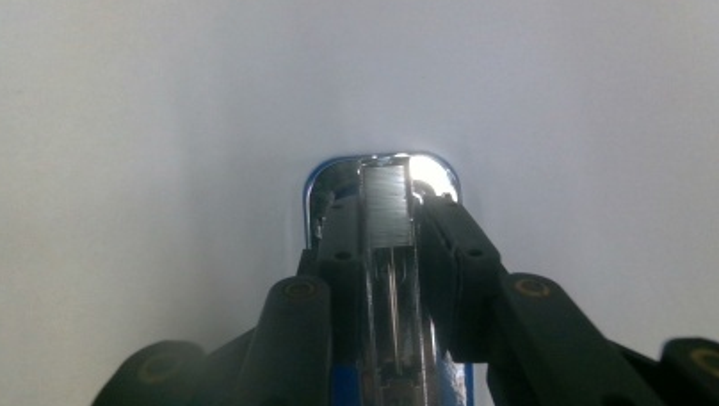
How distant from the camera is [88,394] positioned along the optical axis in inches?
5.71

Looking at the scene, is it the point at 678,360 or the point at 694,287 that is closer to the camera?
the point at 678,360

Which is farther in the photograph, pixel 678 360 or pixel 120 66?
pixel 120 66

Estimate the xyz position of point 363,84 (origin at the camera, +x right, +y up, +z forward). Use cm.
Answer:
(0.2, 4.6, 15.1)

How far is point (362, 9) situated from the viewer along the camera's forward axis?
0.503 feet

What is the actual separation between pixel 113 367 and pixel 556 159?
0.608ft

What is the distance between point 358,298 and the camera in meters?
0.073

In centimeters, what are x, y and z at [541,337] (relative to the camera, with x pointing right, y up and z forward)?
(2.7, -2.0, 5.6)

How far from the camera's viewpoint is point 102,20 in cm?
15.8

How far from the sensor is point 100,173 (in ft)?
0.499

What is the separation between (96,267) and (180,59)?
8.9 centimetres

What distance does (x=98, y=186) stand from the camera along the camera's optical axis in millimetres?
152

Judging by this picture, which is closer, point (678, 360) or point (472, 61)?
point (678, 360)

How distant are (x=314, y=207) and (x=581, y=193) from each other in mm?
98

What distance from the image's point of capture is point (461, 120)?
148 millimetres

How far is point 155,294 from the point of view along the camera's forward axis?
5.80 inches

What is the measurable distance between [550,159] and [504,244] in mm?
37

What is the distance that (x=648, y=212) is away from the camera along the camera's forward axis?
141 mm

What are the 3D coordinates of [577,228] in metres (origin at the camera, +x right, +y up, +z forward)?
(0.080, -0.009, 0.142)

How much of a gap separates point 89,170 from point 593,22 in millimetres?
205
